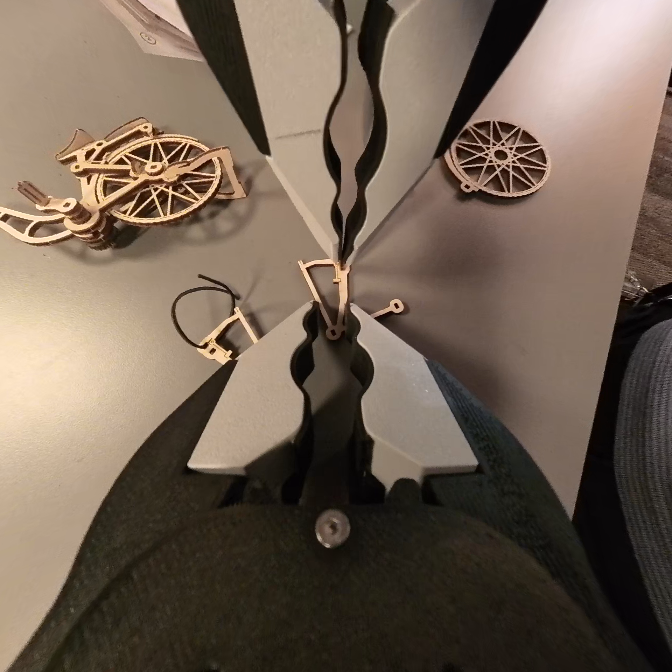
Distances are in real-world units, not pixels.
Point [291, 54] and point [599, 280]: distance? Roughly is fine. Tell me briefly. Estimated: 20 centimetres.
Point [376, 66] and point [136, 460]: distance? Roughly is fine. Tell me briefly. Estimated: 12 centimetres.
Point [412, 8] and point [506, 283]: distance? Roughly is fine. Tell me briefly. Estimated: 13 centimetres.
